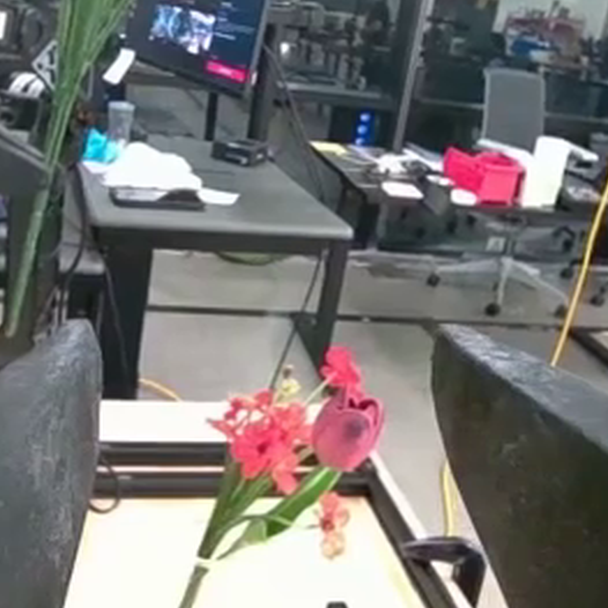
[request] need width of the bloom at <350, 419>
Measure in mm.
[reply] 36 mm
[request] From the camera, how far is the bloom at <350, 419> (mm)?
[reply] 418 mm
